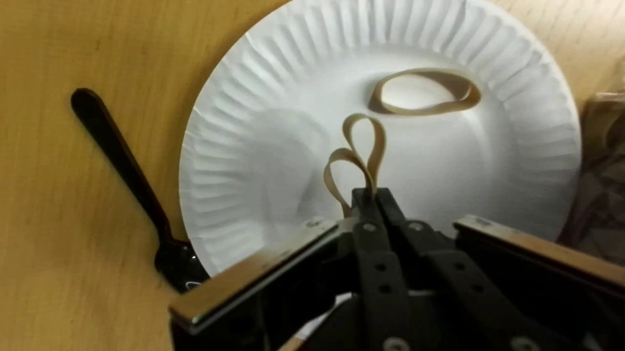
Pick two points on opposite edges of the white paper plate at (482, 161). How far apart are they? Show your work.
Physical size ≈ 21.1 cm
Opposite edges: (183, 145), (573, 104)
Size in the image = √((573 - 183)² + (145 - 104)²) = 392 px
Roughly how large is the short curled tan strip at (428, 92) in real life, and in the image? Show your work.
Physical size ≈ 5.8 cm
Opposite edges: (373, 92), (479, 92)
Size in the image = 479 - 373 = 106 px
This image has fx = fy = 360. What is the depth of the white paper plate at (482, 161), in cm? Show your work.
Depth = focal length × physical size / size in the image = 360 × 21.1 / 392 = 19.4 cm
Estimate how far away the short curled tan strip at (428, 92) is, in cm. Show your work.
Depth = focal length × physical size / size in the image = 360 × 5.8 / 106 = 19.7 cm
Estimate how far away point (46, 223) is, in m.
0.23
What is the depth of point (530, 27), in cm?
18.9
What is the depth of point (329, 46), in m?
0.19
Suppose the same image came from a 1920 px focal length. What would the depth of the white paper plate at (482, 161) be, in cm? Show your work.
Depth = focal length × physical size / size in the image = 1920 × 21.1 / 392 = 103.3 cm
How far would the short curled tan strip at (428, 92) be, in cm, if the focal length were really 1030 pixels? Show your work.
Depth = focal length × physical size / size in the image = 1030 × 5.8 / 106 = 56.4 cm
